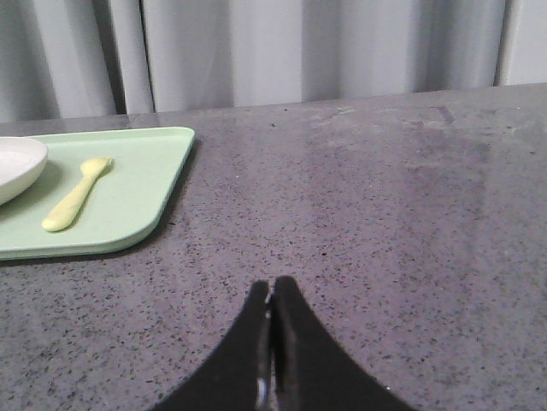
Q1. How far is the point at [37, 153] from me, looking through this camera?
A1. 17.5 in.

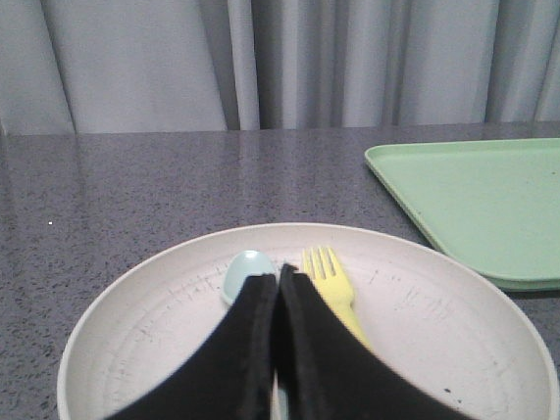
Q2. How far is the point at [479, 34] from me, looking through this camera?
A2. 24.3 in.

